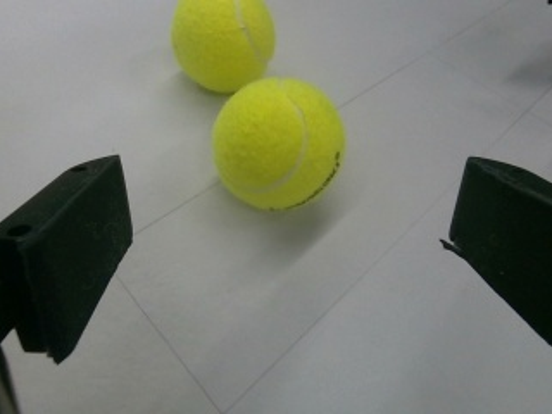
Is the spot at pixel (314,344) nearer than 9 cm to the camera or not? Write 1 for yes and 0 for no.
0

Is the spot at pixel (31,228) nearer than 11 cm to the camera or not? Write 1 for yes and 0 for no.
1

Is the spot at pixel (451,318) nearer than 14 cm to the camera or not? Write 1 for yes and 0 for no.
0

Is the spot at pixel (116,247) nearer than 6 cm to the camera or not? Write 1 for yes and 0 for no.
0

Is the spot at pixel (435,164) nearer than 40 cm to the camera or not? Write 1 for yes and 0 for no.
1

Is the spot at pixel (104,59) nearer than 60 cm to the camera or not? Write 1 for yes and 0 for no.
1

